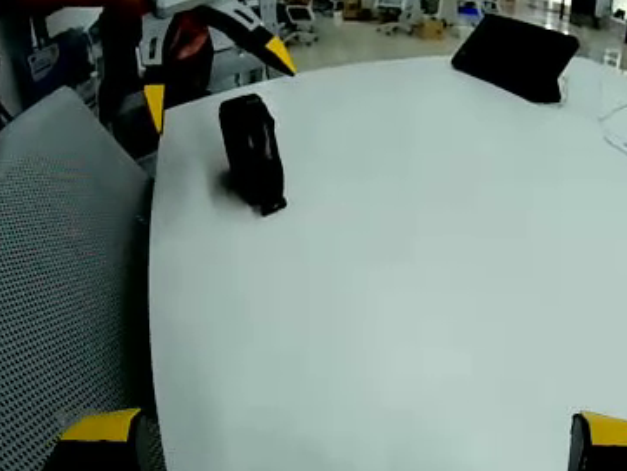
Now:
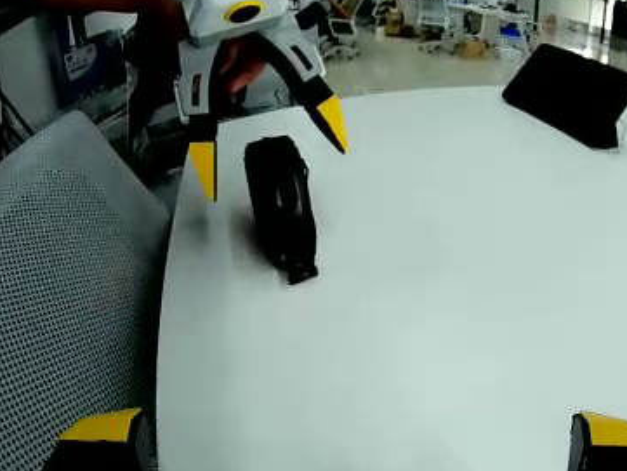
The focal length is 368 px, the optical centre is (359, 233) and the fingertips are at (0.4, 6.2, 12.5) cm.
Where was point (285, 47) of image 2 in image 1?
[230, 11]
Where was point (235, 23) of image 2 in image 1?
out of view
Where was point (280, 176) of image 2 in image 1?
[251, 125]
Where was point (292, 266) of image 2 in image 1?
[264, 201]
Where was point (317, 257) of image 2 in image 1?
[285, 191]
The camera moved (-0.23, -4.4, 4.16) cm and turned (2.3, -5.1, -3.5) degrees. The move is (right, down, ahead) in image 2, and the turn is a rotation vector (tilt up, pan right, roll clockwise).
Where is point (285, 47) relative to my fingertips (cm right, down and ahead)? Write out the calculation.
Same point in image 1: (230, 11)
Lens distortion: too large to triangulate
Depth ≈ 26.5 cm
Right of the camera ≈ -6.0 cm
Down from the camera ≈ -14.9 cm
From the fingertips = (right, down, depth) - fingertips = (-6.0, -14.9, 26.5) - (0.4, 6.2, 12.5) = (-6.4, -21.1, 14.0) cm
Between the fingers? no
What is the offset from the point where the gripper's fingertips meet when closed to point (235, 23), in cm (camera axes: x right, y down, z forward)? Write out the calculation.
Same point in image 1: out of view, so can't triangulate
Depth ≈ 22.3 cm
Right of the camera ≈ -9.0 cm
Down from the camera ≈ -15.1 cm
From the fingertips = (right, down, depth) - fingertips = (-9.0, -15.1, 22.3) - (0.4, 6.2, 12.5) = (-9.4, -21.3, 9.8) cm
Between the fingers? no
